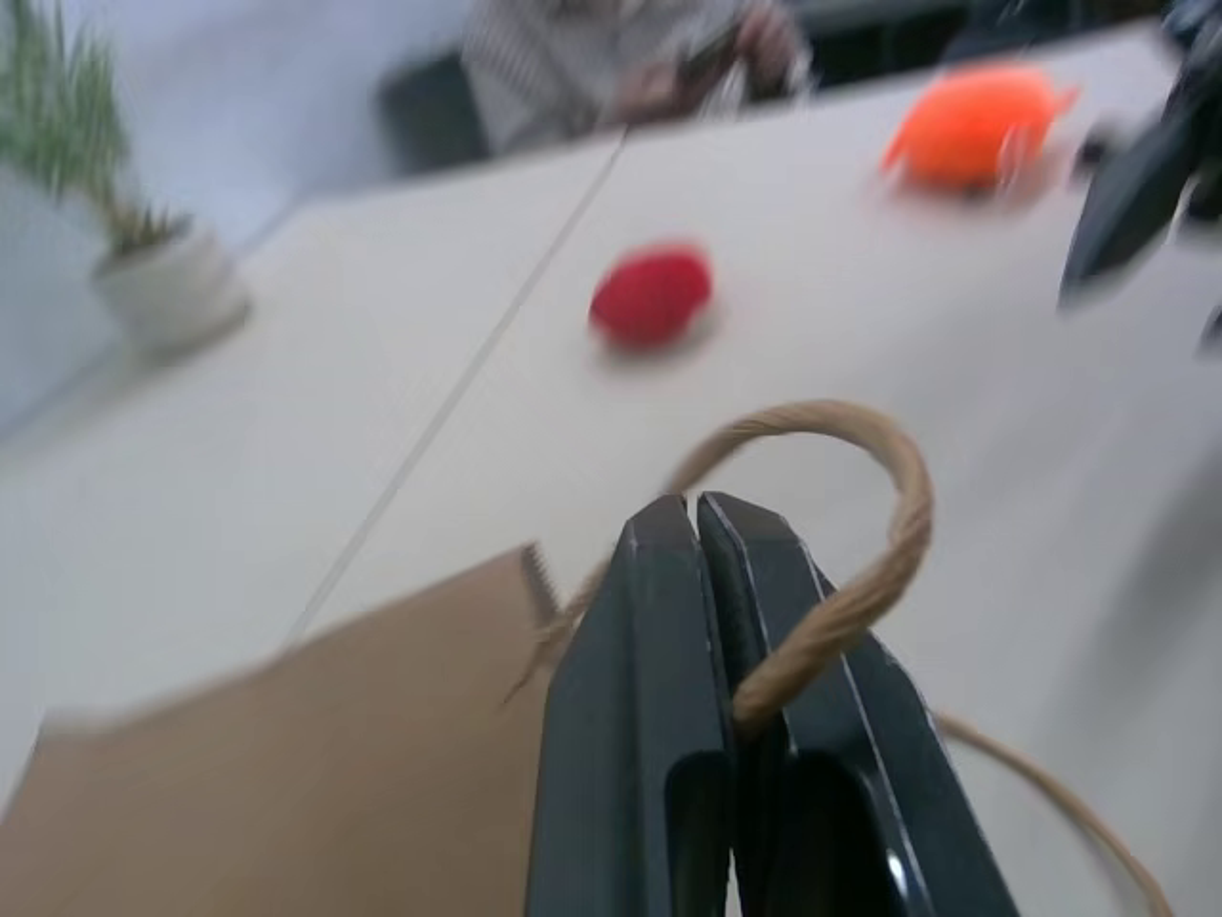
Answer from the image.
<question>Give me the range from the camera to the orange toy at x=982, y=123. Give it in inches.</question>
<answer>17.1 in</answer>
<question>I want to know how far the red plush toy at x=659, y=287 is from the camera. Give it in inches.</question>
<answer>16.0 in</answer>
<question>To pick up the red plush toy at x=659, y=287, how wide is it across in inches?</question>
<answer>2.8 in</answer>
